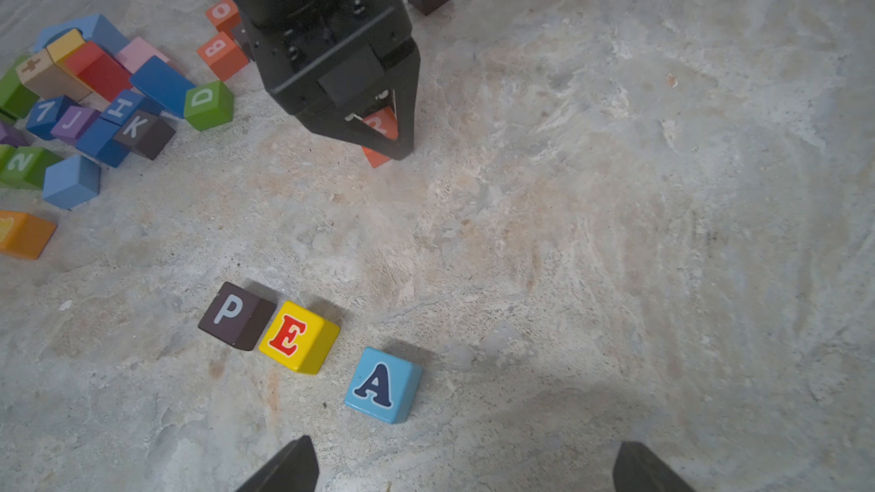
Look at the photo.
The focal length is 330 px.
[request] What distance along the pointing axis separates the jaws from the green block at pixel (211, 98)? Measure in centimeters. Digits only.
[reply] 23.7
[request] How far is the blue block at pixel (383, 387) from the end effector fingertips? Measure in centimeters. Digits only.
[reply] 8.5
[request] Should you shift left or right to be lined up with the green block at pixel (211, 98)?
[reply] left
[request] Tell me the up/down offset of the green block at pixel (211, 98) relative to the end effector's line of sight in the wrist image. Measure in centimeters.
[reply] up: 7.9
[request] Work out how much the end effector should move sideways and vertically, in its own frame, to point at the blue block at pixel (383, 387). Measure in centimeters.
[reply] left: 4.2, then down: 3.9
